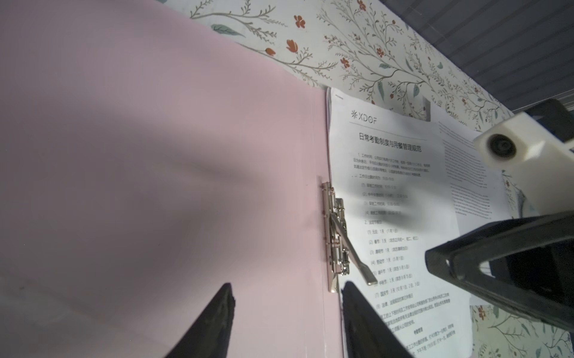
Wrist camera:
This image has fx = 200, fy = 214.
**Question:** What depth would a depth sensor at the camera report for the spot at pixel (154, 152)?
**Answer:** 5.7 inches

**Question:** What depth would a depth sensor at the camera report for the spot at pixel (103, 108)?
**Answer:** 5.3 inches

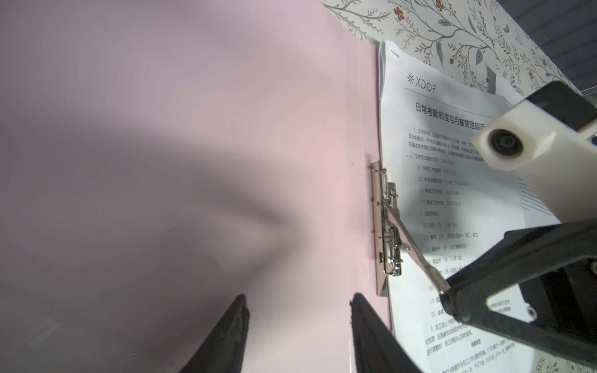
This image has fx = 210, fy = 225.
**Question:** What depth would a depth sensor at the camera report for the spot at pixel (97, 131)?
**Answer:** 3.8 inches

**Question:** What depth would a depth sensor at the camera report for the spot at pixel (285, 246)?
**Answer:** 5.1 inches

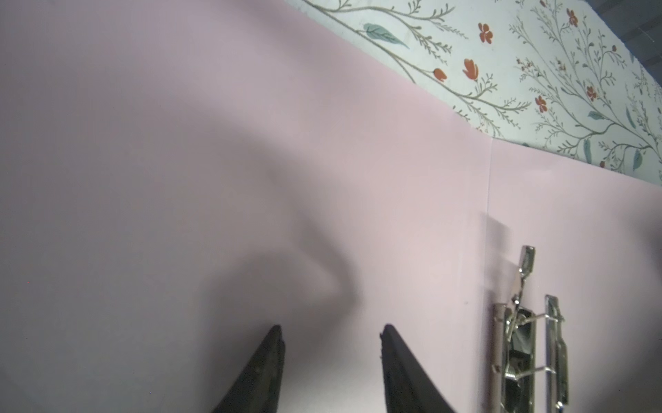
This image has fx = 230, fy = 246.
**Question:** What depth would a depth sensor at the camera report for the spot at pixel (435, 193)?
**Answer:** 5.4 inches

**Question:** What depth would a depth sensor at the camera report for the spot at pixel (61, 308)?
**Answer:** 3.0 inches

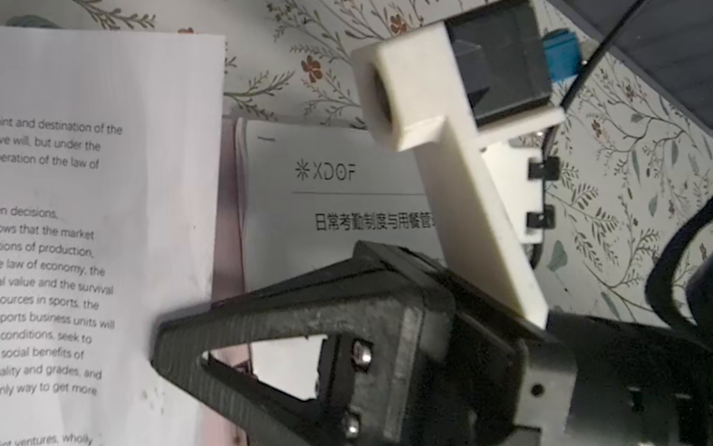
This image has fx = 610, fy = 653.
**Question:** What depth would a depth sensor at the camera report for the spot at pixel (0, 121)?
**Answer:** 7.5 inches

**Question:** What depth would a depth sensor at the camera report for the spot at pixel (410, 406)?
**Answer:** 7.6 inches

